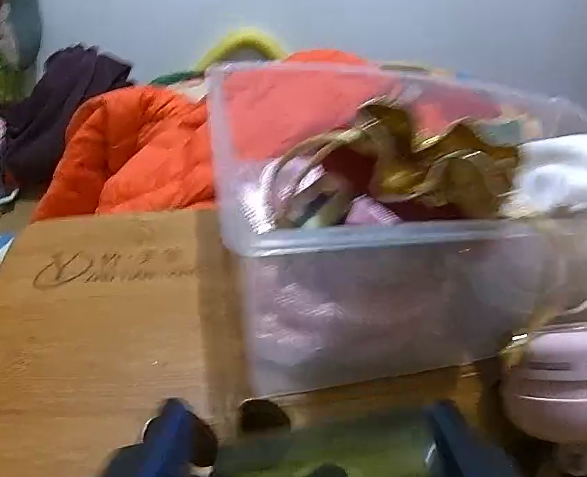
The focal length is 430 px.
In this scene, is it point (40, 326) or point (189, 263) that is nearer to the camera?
point (40, 326)

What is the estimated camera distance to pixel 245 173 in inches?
8.14

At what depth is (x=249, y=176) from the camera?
0.672ft

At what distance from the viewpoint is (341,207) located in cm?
14.8

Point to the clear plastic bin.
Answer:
(423,243)

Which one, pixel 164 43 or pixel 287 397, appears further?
pixel 164 43

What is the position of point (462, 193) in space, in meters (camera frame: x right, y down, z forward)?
(0.044, -0.013, 0.106)

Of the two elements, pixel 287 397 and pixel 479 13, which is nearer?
pixel 287 397

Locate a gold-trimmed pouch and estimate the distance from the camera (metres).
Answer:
(423, 160), 0.105 metres

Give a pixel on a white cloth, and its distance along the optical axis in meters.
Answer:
(574, 167), 0.129 meters

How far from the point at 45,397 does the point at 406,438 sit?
0.130 meters

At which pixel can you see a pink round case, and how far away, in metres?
(581,379), 0.100 metres

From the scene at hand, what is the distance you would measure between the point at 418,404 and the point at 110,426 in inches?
4.47

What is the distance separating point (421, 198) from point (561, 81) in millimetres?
2262

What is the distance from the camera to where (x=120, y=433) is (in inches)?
5.02

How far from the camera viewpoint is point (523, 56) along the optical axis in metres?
1.693

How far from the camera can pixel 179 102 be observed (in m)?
0.394

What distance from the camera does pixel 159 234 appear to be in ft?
0.703

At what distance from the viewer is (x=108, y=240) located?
0.684ft

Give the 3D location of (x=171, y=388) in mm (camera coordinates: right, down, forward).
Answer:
(-45, 53, 144)

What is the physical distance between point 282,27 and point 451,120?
154.9cm
